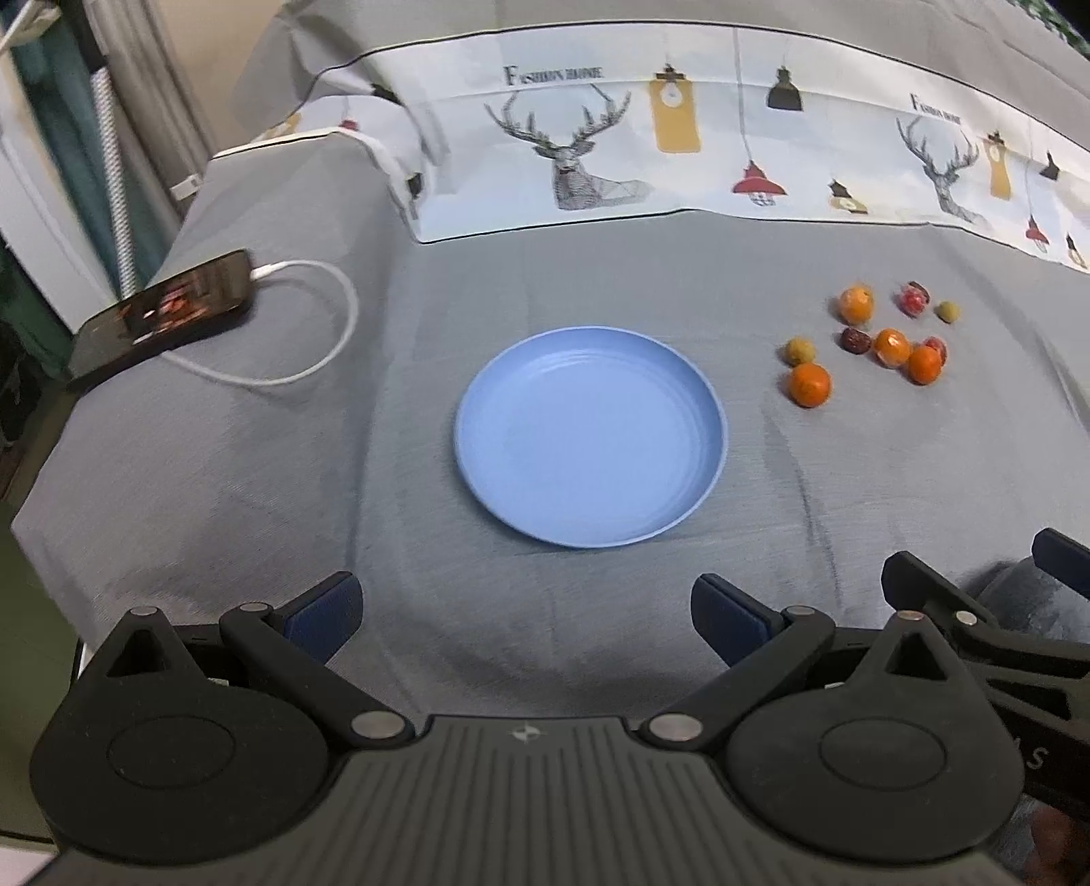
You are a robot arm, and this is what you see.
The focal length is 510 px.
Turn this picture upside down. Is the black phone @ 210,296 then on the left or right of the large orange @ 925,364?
right
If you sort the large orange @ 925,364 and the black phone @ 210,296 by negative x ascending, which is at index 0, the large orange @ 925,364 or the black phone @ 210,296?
the large orange
